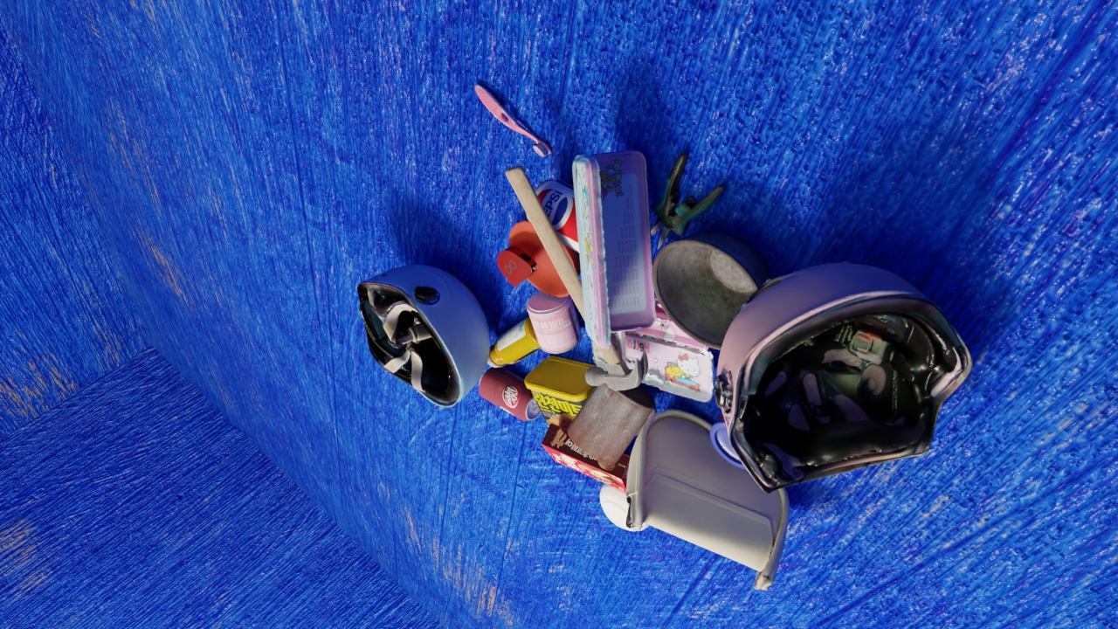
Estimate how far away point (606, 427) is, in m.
1.12
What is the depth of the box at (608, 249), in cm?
90.1
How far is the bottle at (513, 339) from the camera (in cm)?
129.5
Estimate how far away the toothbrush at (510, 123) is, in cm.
102.4
